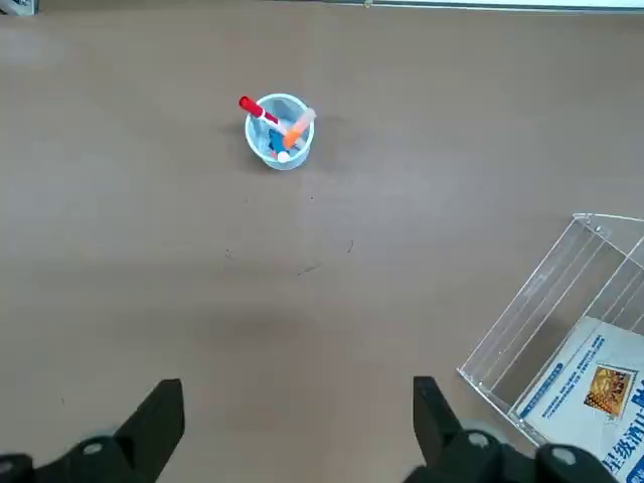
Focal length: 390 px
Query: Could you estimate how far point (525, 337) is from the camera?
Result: 62.2 centimetres, roughly.
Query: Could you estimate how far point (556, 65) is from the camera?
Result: 60.4 centimetres, roughly.
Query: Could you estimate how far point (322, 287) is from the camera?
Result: 61.7 centimetres, roughly.
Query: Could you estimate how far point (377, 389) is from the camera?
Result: 62.5 centimetres, roughly.
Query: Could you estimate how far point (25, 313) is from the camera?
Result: 61.5 centimetres, roughly.
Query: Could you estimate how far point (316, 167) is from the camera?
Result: 60.9 centimetres, roughly.
